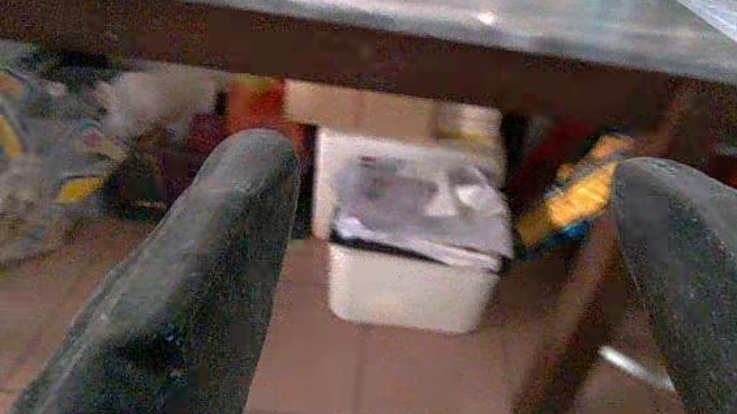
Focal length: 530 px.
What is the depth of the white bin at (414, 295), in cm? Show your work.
True size ≈ 29.0 cm
Endpoints: (330, 280), (484, 308)
Size in pixels = √((484 - 330)² + (308 - 280)²) = 157 px
Distance from the camera = focal length × true size / size in pixels = 530 × 29.0 / 157 = 97.9 cm
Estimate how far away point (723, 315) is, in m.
0.068
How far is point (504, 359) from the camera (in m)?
1.005
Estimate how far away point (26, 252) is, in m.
0.982
